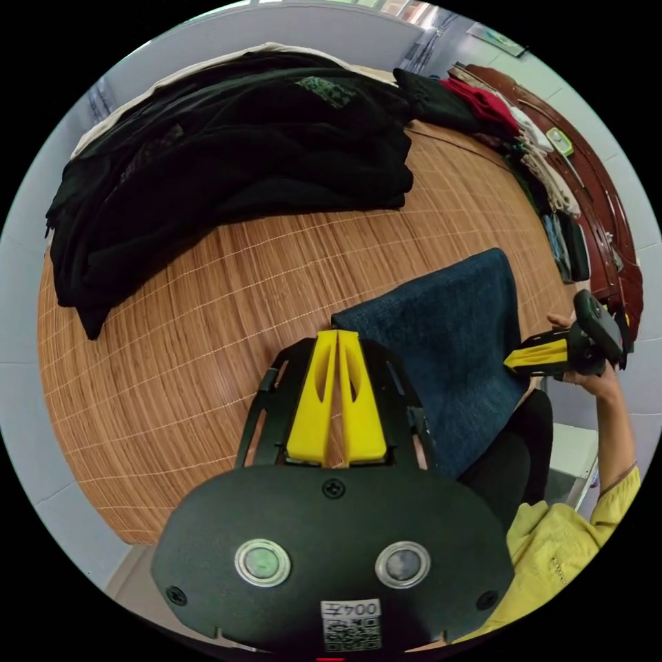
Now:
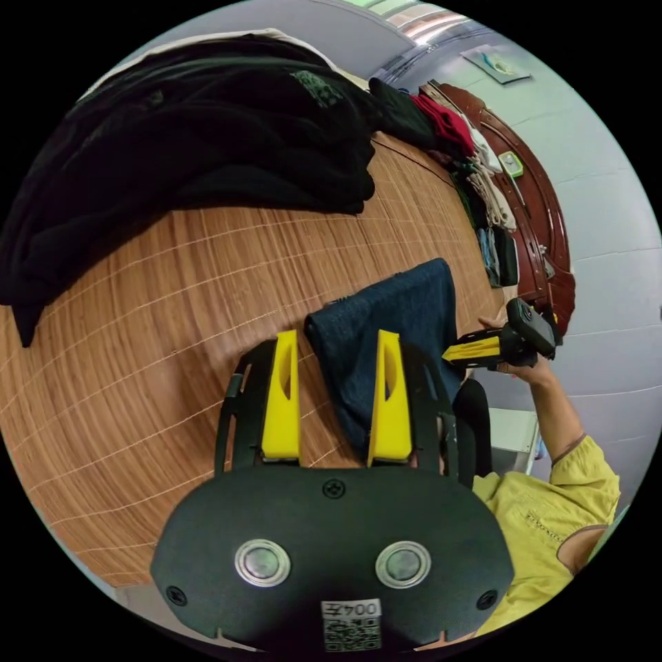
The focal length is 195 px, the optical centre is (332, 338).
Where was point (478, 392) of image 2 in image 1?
[544, 405]
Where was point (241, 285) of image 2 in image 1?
[280, 287]
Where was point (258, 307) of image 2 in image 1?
[297, 308]
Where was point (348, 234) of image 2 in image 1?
[391, 230]
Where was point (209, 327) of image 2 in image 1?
[253, 326]
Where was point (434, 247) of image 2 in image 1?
[493, 237]
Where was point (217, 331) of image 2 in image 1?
[259, 329]
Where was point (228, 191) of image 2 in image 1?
[263, 203]
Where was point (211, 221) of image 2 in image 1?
[252, 232]
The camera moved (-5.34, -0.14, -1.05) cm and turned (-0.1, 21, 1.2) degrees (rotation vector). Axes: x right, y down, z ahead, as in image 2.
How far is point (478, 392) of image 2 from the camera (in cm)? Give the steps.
Same point in image 1: (544, 405)
Lens distortion: too large to triangulate
Depth: about 65.5 cm
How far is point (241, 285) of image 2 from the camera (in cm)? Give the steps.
Same point in image 1: (280, 287)
Lens distortion: too large to triangulate
Depth: about 26.7 cm
